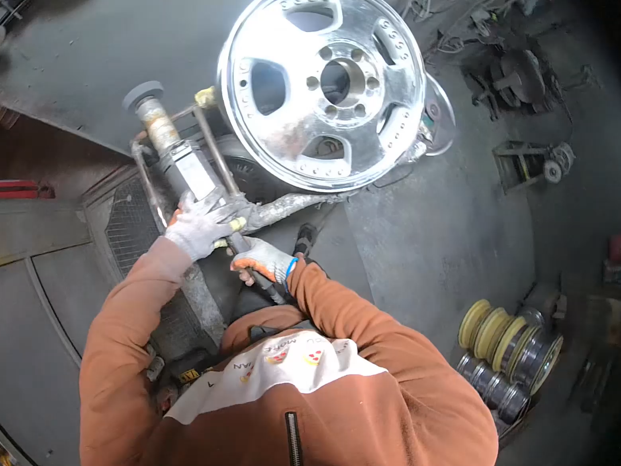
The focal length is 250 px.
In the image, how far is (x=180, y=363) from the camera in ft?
3.578

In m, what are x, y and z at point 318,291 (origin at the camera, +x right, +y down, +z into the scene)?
(0.015, 0.099, 0.407)

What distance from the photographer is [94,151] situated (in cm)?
91.2

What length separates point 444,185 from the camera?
1.360 meters

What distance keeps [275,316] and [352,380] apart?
304 millimetres

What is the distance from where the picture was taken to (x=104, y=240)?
0.987 meters

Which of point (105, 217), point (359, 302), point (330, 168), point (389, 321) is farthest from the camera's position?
point (105, 217)

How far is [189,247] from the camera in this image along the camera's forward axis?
0.381 meters

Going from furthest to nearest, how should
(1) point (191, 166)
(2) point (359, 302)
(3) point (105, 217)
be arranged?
1. (3) point (105, 217)
2. (1) point (191, 166)
3. (2) point (359, 302)

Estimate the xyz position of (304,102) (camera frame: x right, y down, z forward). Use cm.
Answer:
(-0.5, -23.3, 39.4)

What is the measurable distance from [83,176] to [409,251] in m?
1.958

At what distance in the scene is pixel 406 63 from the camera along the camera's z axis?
0.421 meters

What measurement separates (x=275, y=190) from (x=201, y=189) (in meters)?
0.491

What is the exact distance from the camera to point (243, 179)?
0.847 m

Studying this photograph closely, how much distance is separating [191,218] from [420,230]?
51.58 inches

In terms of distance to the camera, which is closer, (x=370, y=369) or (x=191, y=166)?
(x=370, y=369)

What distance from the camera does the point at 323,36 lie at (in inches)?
12.99

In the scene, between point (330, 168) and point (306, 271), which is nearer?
point (306, 271)

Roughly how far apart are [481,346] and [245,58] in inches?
75.06

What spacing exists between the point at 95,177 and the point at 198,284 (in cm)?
85.8

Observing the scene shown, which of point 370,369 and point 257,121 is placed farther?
point 257,121

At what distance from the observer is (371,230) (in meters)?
1.302

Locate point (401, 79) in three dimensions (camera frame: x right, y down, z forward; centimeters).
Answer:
(21.0, -33.2, 43.3)
